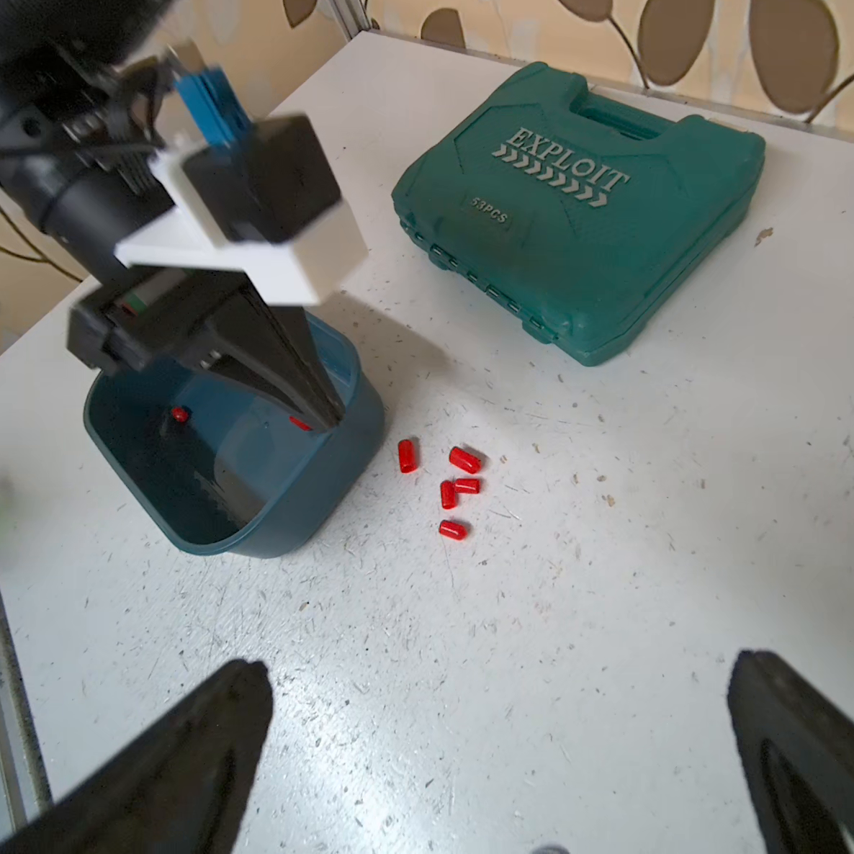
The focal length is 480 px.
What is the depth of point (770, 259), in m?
0.347
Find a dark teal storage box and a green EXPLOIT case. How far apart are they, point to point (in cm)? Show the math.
Dark teal storage box: at (235, 480), depth ≈ 39.4 cm
Green EXPLOIT case: at (576, 198), depth ≈ 35.1 cm
Gap across the image ≈ 33.4 cm
Depth gap = 39.4 − 35.1 = 4.3 cm
Straight-line distance = √(gap across the image² + depth gap²) = √(33.4² + 4.3²) = 33.7 cm
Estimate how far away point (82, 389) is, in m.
0.509
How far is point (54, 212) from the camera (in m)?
0.198
